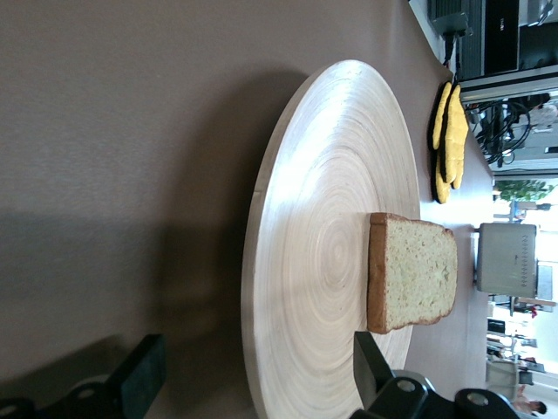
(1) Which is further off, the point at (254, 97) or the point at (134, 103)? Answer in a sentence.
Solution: Comparing the point at (254, 97) with the point at (134, 103), the object at greater depth is the point at (254, 97).
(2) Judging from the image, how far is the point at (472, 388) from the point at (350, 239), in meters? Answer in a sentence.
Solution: The point at (472, 388) and the point at (350, 239) sit about 1.270 m from each other.
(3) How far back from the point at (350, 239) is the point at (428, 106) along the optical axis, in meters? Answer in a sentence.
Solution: Seen from the camera, the point at (428, 106) lies further off than the point at (350, 239) by about 0.275 m.
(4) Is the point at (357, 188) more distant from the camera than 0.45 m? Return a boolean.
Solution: False
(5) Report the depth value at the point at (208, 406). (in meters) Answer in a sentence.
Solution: Looking through the camera, the point at (208, 406) is about 0.181 m away.
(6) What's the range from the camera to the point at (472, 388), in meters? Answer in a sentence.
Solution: The picture puts the point at (472, 388) at a depth of 1.218 m.
